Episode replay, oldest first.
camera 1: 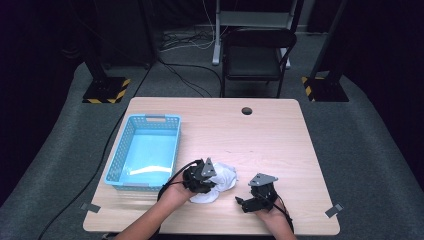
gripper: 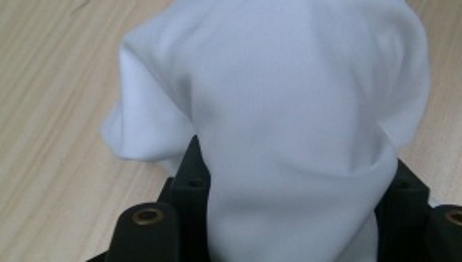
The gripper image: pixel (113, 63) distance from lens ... 18.2 cm
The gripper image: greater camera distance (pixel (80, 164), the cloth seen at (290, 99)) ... pixel (80, 164)
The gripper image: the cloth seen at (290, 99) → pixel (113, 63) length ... 13.5 cm
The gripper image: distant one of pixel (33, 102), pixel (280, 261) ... pixel (33, 102)
